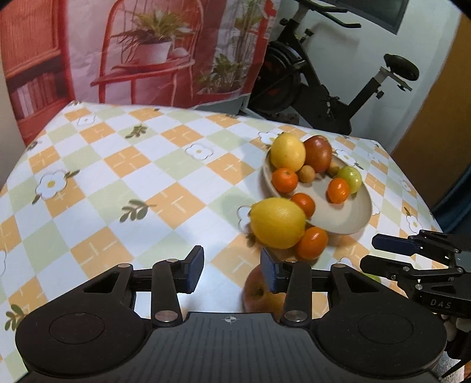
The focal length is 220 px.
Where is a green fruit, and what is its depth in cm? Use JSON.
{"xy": [349, 173], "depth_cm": 32.7}
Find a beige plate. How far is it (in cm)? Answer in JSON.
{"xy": [346, 218], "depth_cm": 30.9}
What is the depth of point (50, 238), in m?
0.191
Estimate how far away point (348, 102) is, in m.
1.213
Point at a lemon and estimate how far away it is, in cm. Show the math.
Pixel: (277, 220)
Opposite edges: (250, 223), (305, 223)
Size in the image = 305 - 250 = 55 px
Actual size ≈ 6.1 cm
Distance from the camera = focal length · actual size / size in the image = 220 · 6.1 / 55 = 24.4 cm
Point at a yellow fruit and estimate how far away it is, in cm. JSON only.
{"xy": [287, 150], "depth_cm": 31.0}
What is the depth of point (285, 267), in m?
0.109
